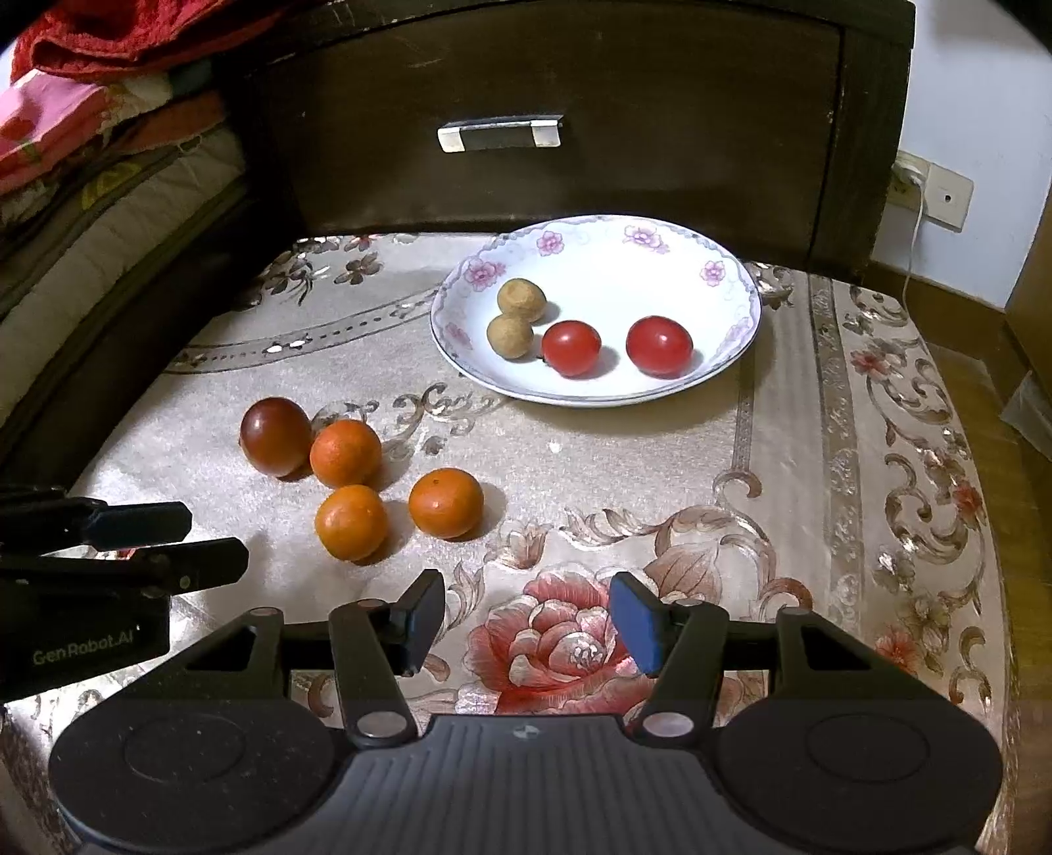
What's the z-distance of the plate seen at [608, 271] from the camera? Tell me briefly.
Approximately 29.5 cm.

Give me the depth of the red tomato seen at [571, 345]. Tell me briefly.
Close to 22.9 cm.

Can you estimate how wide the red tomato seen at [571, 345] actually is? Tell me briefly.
Somewhere near 2.8 cm.

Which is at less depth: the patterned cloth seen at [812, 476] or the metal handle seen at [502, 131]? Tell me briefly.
The patterned cloth, it seems.

